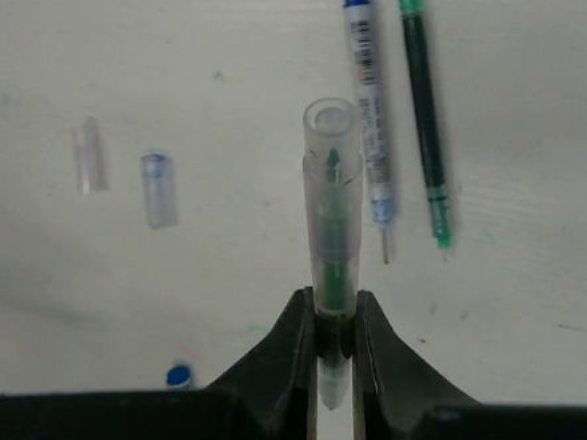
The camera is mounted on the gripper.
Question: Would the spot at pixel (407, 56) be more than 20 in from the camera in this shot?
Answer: No.

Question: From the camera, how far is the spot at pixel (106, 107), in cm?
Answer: 30.4 cm.

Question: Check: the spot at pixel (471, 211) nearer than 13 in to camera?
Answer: Yes.

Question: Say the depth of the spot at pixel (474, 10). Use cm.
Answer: 20.2 cm.

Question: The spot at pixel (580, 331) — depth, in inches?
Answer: 9.1 in.

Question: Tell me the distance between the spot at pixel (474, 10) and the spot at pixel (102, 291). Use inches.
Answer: 11.4 in.

